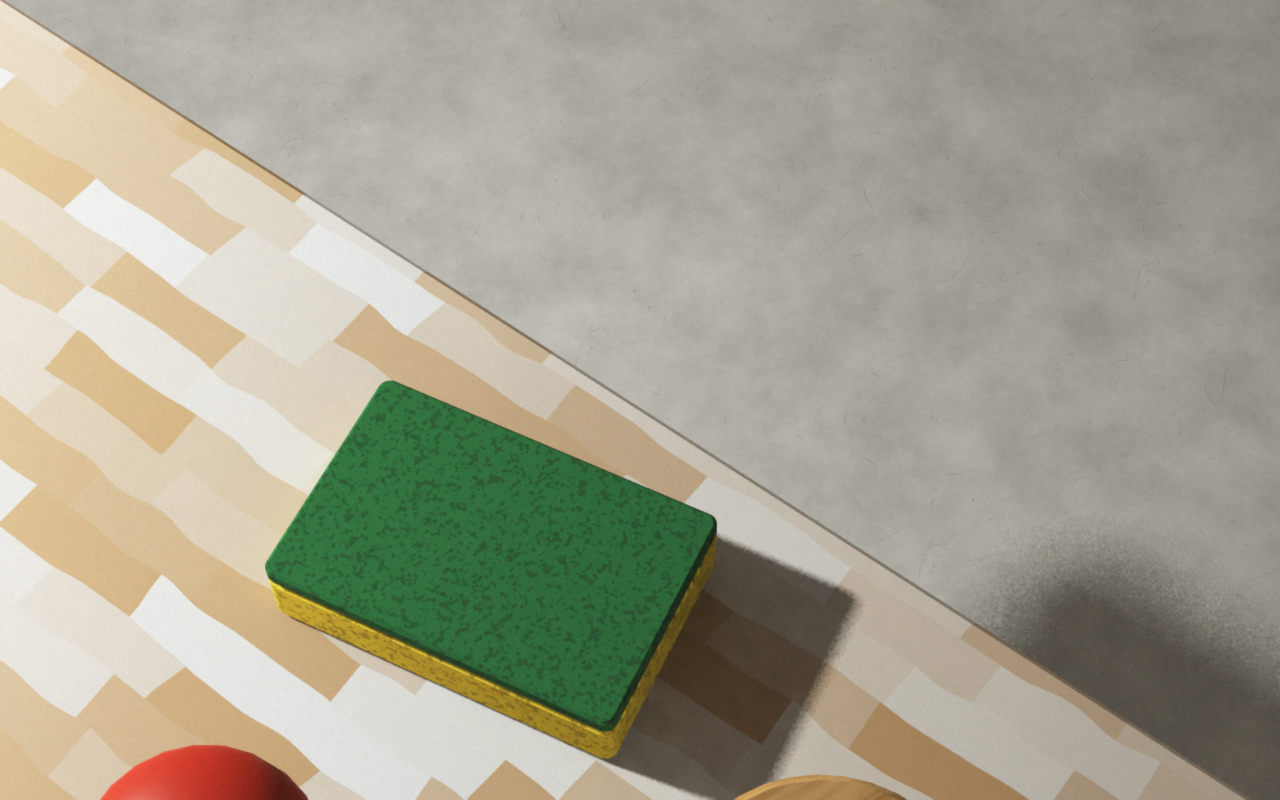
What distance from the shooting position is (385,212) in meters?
1.56

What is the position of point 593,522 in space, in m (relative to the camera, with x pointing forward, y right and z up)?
(0.578, -0.013, -0.034)

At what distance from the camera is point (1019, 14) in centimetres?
166.2

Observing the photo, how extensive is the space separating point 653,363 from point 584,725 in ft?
3.10

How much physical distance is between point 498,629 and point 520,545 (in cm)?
2.6

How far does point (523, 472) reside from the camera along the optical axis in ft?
1.93

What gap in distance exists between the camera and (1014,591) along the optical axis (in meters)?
1.40

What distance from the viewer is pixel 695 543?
0.57 meters

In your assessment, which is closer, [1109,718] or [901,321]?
[1109,718]

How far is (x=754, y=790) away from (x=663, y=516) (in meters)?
0.16

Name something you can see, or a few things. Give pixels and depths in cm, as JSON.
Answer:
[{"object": "sponge", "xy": [495, 566], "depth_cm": 57.1}]

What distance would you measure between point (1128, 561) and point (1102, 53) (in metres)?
0.45

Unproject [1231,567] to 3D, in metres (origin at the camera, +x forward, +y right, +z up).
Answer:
(1.408, 0.397, -0.112)

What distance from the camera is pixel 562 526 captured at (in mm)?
578

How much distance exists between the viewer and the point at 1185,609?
1392mm

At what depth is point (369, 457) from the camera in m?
0.59

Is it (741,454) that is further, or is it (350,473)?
(741,454)
